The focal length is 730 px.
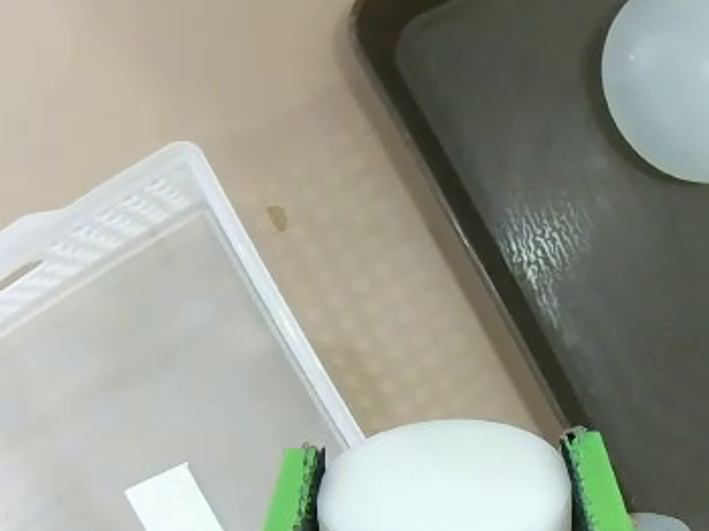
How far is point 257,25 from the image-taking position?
34.2 centimetres

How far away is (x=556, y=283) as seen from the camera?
1.125 ft

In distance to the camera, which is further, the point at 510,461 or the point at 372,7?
the point at 372,7

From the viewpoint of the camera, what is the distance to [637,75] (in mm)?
304

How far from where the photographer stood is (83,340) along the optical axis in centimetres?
33.7

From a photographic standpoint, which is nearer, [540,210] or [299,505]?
[299,505]

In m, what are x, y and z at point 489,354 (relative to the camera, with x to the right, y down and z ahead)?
(0.065, 0.043, 0.346)

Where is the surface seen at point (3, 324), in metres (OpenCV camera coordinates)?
(-0.171, 0.027, 0.328)

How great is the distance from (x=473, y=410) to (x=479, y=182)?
0.109 meters

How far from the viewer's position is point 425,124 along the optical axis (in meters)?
0.335

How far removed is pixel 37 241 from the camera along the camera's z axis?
10.43 inches

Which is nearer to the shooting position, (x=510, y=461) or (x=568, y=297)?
(x=510, y=461)

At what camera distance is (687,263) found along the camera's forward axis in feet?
1.134

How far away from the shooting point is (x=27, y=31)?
33.7cm

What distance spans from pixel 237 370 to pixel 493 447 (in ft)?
0.719

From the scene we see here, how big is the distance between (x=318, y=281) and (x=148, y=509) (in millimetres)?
140

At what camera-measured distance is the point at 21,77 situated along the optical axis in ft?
1.107

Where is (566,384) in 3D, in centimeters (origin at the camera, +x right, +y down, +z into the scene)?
(10.1, 5.7, 33.8)

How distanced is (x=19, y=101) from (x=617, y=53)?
0.292 m

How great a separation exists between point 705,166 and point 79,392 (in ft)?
1.038

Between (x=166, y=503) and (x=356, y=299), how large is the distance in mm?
136
